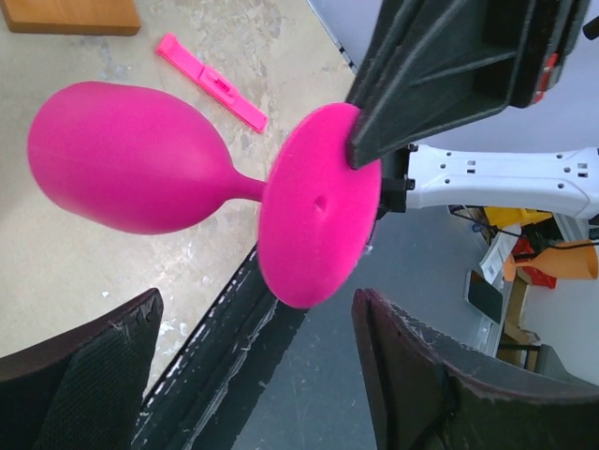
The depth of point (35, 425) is 7.3 cm.
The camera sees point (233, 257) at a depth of 47.8 cm.
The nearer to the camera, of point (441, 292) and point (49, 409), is point (49, 409).
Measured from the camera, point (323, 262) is 14.9 cm away.
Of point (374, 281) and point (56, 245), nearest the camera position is point (56, 245).
